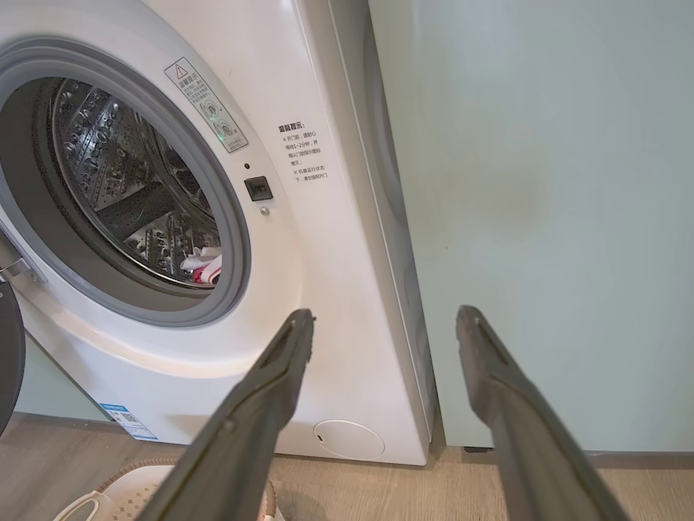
estimated depth of point column 447, row 496 (centimetres):
51.0
point column 481, row 383 camera distance (centimetres):
7.4
depth to point column 288, row 286 (centimetres):
40.5
